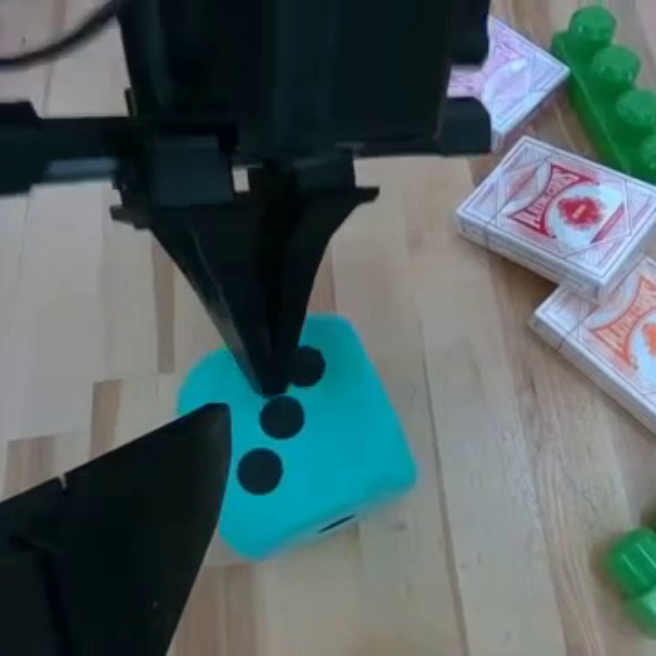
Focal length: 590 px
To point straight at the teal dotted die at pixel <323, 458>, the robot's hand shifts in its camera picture down.
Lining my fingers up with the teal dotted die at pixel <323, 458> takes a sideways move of 0.037 meters to the left.
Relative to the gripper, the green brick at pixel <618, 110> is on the right.
